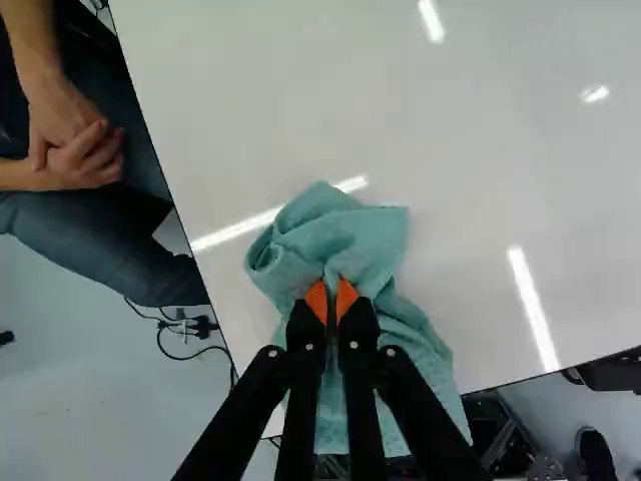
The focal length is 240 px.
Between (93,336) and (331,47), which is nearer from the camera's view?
(331,47)

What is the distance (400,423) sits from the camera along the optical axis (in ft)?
0.356

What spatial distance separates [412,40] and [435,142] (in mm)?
86

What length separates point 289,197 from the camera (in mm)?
220

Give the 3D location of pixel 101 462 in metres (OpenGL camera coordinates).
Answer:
(-1.341, -1.250, -1.332)

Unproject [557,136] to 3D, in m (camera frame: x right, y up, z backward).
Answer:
(0.175, 0.087, -0.180)

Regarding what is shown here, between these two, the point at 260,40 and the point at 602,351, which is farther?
the point at 260,40

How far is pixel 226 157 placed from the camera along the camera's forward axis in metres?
0.229

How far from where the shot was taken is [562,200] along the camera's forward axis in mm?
182

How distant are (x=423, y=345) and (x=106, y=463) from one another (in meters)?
2.140

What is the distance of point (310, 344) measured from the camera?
0.414 ft

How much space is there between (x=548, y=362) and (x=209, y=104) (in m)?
0.374

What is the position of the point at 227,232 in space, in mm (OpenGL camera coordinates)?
(-99, 16, -233)

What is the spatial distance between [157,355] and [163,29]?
142.2 centimetres

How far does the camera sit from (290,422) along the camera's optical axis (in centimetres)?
9.2

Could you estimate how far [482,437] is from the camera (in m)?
0.588

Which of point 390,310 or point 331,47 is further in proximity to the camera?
point 331,47

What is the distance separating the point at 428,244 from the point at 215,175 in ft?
0.678

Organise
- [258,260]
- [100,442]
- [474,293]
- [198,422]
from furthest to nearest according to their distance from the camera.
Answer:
[100,442], [198,422], [474,293], [258,260]

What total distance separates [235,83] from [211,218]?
5.07 inches

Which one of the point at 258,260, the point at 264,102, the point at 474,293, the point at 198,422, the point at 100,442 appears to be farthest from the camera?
the point at 100,442

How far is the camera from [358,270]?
17.3 cm

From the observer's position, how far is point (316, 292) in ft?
0.531
